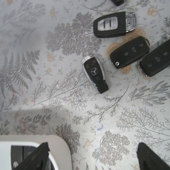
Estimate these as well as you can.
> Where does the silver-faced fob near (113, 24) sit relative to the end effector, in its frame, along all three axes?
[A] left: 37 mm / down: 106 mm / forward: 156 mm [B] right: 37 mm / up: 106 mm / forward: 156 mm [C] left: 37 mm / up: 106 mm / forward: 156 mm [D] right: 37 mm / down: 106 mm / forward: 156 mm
[B] right: 37 mm / up: 106 mm / forward: 156 mm
